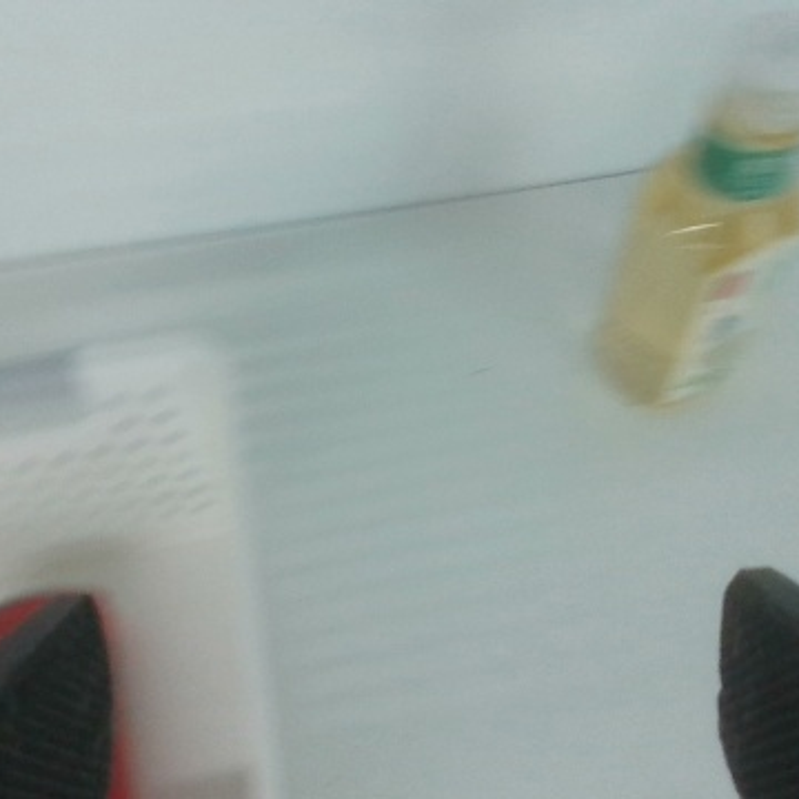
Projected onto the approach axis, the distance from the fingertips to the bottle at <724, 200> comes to 0.291 meters.
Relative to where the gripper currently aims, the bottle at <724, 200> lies 0.125 meters right and 0.005 meters up.
